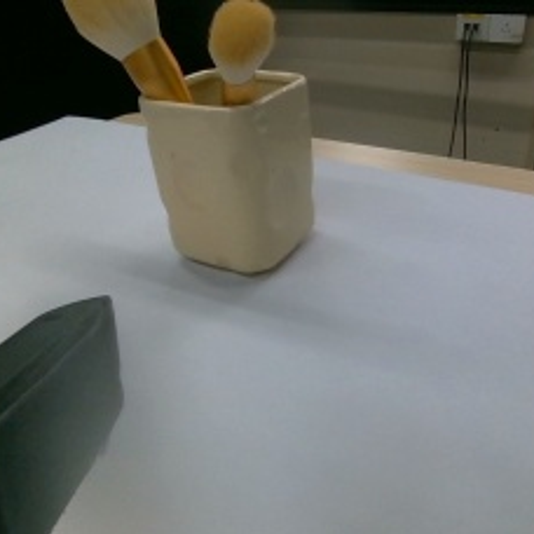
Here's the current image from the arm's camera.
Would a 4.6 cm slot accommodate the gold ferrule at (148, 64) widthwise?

Yes

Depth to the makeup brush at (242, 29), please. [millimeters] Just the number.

232

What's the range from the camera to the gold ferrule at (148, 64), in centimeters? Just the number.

27.6

